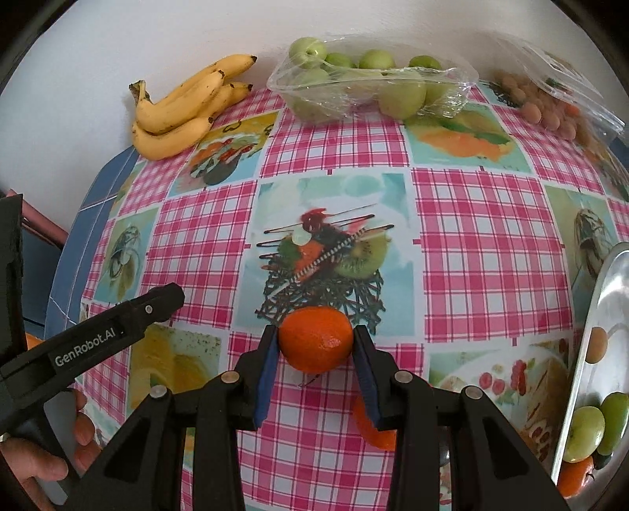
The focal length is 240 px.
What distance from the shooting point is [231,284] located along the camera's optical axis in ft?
0.55

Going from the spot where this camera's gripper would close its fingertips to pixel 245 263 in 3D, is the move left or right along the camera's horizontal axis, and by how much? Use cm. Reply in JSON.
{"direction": "left", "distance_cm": 5.0}

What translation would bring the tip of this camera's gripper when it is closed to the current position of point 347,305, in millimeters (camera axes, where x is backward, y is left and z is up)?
(-12, -19, 16)

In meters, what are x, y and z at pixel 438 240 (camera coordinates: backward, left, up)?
(-0.138, -0.080, 0.019)

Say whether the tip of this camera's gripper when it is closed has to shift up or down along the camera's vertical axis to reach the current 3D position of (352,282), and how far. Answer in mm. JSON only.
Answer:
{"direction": "up", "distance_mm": 29}

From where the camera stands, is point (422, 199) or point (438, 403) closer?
point (438, 403)

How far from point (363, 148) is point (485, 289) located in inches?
5.55

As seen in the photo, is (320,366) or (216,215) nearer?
(320,366)

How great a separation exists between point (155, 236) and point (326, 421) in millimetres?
231

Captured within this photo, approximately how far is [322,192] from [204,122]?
199mm

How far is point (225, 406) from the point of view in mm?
60

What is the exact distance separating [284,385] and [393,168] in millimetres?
168

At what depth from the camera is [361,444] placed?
0.11 m

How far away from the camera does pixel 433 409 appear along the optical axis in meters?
0.06

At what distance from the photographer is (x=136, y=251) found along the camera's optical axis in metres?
0.22

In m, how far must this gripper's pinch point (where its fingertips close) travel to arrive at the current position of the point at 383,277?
0.05

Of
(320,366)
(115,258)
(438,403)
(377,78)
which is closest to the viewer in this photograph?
(438,403)

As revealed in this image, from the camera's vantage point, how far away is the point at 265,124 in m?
0.23

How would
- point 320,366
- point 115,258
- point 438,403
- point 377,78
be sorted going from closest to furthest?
point 438,403
point 320,366
point 377,78
point 115,258

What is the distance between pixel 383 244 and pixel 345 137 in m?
0.11

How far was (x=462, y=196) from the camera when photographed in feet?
0.47

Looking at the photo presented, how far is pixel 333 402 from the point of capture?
0.12 metres

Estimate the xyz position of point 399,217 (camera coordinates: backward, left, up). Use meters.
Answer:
(-0.150, -0.057, 0.035)

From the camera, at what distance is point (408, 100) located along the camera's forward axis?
0.501 feet

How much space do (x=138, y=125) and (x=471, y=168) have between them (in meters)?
0.43

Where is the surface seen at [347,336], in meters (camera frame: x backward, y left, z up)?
(-0.104, -0.015, -0.029)

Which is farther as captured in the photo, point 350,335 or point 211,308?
point 211,308
